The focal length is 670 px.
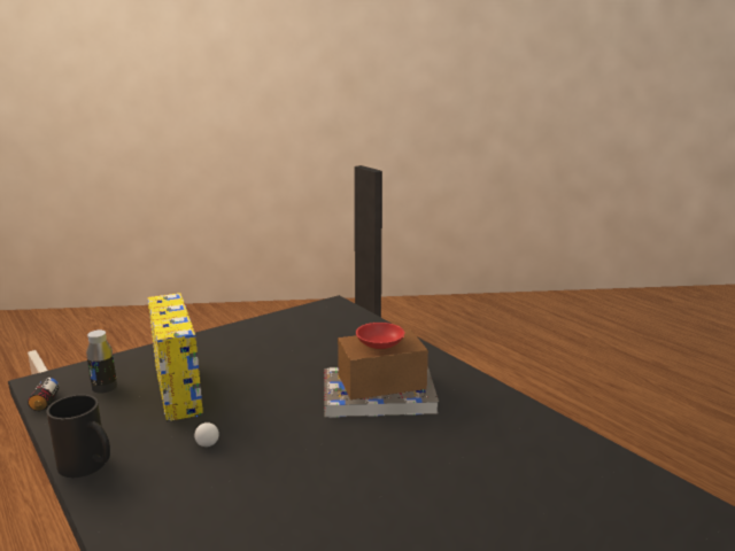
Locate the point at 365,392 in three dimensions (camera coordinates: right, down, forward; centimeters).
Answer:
(-0.3, 20.1, 115.7)

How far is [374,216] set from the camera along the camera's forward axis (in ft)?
9.339

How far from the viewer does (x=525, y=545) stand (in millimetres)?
860

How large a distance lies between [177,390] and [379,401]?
34.1 centimetres

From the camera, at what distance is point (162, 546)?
2.814ft

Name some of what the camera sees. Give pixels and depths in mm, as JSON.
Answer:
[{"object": "bottle", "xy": [100, 363], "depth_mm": 1205}, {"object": "mug", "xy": [77, 435], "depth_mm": 970}, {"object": "bowl", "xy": [380, 335], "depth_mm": 1207}, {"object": "battery", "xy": [44, 394], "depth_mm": 1162}]

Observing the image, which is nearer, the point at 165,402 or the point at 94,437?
the point at 94,437

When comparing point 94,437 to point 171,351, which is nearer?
point 94,437

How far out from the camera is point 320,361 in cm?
134.5

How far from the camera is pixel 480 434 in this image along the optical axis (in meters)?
1.099

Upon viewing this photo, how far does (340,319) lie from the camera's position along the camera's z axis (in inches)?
60.62

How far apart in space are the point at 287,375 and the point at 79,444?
0.412 m

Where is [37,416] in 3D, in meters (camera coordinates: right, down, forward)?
(-0.567, 0.242, 1.151)

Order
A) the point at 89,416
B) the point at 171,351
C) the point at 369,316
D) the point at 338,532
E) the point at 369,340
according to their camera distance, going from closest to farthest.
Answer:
the point at 338,532
the point at 89,416
the point at 171,351
the point at 369,340
the point at 369,316

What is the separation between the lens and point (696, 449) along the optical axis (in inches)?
98.91

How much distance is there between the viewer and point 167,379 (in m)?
1.110

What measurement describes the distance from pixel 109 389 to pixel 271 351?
1.049ft

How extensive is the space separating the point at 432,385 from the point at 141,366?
0.574 m
